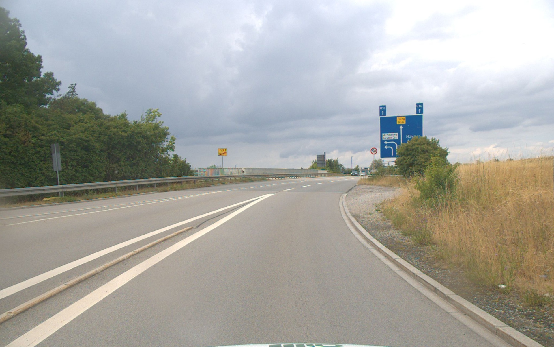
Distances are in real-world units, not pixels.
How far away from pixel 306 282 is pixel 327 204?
46.6ft

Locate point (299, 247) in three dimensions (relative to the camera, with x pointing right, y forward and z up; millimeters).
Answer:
(376, 9637, -1502)

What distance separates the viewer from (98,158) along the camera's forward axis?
103 feet

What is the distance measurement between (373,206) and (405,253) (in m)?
9.99

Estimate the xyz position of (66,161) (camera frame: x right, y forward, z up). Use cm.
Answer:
(-1354, 2927, 57)

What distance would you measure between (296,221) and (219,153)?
28.5 metres

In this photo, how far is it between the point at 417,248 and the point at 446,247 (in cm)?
120

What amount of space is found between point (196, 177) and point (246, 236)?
112ft

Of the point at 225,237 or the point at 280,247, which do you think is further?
the point at 225,237

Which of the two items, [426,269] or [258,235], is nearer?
[426,269]

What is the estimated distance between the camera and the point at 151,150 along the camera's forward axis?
121ft

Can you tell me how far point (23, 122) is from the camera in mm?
27842

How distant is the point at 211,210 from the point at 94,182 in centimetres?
1661

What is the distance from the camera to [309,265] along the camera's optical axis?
786 centimetres

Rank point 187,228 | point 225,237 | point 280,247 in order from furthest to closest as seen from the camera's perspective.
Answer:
point 187,228
point 225,237
point 280,247

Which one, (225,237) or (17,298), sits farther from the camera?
(225,237)

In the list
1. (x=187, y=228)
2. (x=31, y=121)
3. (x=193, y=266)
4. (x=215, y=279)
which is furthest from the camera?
(x=31, y=121)

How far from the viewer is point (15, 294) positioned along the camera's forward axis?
5.89 metres

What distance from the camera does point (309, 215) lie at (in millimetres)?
16335

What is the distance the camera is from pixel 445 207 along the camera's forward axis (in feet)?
37.2

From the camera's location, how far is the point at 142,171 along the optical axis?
118ft

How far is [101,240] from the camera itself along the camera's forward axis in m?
10.5

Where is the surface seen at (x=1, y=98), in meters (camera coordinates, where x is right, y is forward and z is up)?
(-18.45, 30.73, 4.53)
